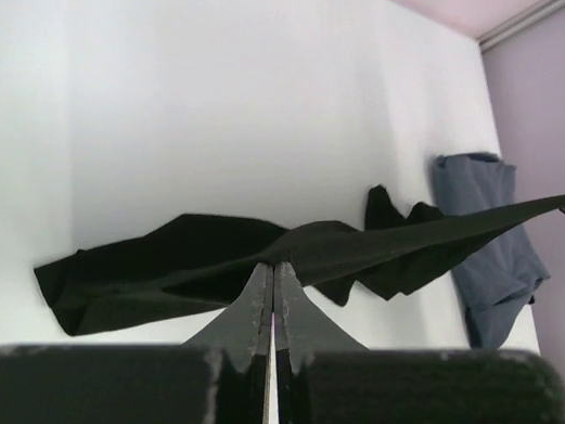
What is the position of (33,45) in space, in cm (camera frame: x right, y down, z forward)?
(-24.9, -16.6, 42.1)

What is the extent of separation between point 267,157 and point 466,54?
60.3 cm

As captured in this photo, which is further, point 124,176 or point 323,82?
point 323,82

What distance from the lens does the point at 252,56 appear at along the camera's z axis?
1.879ft

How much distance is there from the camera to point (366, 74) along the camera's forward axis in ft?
2.289

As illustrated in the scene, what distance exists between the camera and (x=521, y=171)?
915 millimetres

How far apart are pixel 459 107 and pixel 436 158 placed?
16.0 centimetres

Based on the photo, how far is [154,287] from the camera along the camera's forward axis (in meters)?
0.405

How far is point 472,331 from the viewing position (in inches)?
27.65

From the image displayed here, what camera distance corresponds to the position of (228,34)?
0.561 meters

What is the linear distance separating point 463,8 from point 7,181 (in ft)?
2.850

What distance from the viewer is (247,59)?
567mm

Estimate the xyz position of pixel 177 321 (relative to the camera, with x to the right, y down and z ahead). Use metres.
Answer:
(-0.109, 0.112, 0.433)

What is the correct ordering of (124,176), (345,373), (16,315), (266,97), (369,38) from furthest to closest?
(369,38) → (266,97) → (124,176) → (16,315) → (345,373)

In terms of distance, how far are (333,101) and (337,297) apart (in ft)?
0.945

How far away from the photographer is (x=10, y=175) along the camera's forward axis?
1.244 ft

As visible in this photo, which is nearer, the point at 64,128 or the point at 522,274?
the point at 64,128
